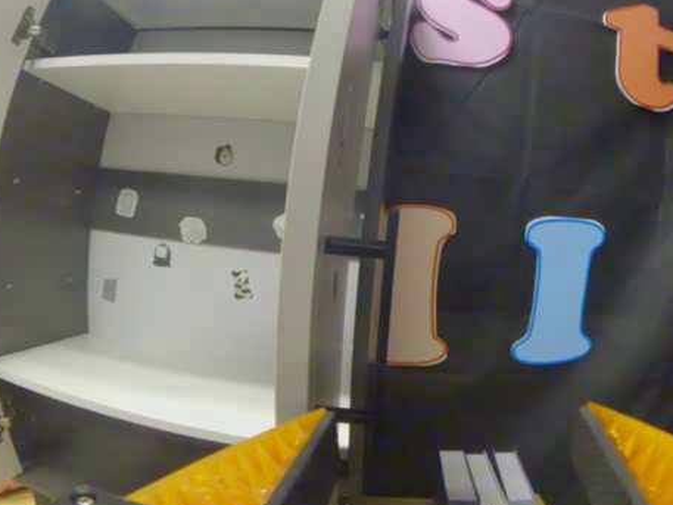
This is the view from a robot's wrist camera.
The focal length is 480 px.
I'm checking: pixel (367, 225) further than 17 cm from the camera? Yes
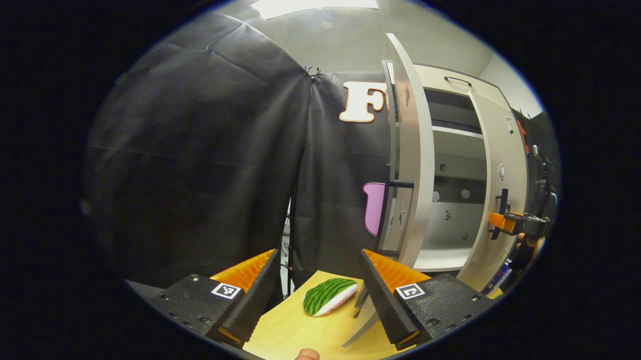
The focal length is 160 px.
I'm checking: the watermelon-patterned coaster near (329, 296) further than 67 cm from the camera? No
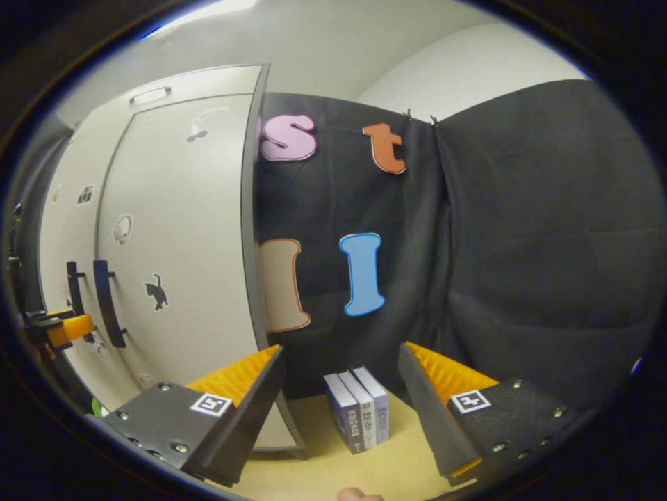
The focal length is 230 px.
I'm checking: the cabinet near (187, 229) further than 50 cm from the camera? No
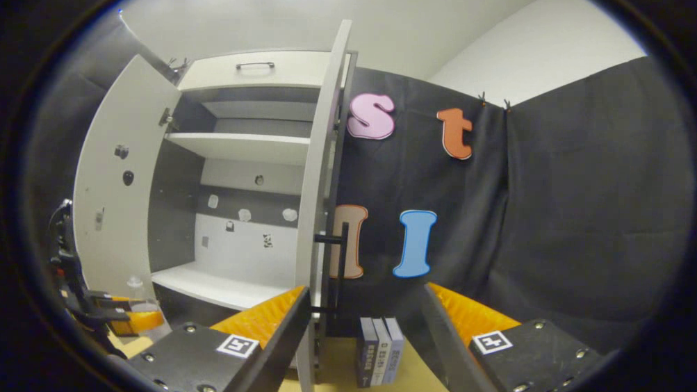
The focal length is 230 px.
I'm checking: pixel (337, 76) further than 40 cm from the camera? No
